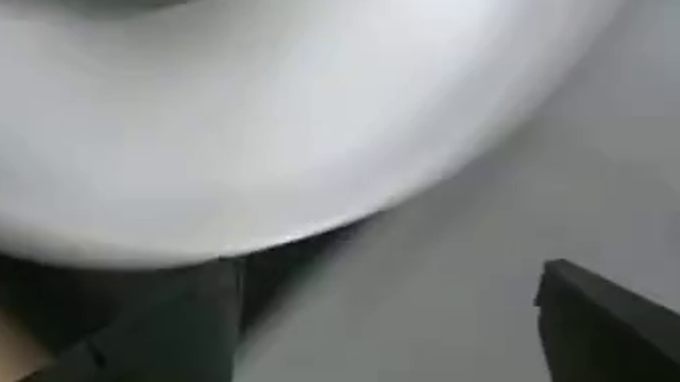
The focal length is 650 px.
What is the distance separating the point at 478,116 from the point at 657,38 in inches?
2.45

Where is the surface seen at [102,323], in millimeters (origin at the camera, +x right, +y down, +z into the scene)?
(-74, 41, 202)

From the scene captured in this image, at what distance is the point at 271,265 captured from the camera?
0.197 meters

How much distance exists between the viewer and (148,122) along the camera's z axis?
0.194 meters

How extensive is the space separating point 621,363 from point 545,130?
4.90 inches

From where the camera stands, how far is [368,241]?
0.639 ft

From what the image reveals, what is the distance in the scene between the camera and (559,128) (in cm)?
19.4

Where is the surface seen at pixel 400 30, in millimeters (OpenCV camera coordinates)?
(18, -47, 190)

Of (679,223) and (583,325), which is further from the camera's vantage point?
(679,223)

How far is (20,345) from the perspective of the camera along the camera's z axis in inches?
8.02

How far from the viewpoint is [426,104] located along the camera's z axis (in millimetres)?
189

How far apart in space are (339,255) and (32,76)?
11.0 centimetres

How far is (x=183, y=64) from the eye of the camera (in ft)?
0.642

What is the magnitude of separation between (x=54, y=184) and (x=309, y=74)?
8.2 cm

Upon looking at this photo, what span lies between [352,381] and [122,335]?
123 millimetres

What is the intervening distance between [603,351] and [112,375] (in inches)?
2.39

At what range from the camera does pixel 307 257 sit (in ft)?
0.645

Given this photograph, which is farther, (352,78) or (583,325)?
(352,78)

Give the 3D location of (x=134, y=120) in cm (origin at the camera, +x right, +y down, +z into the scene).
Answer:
(-6.2, -2.1, 19.4)

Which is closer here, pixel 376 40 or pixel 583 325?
pixel 583 325

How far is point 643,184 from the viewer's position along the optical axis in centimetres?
19.0
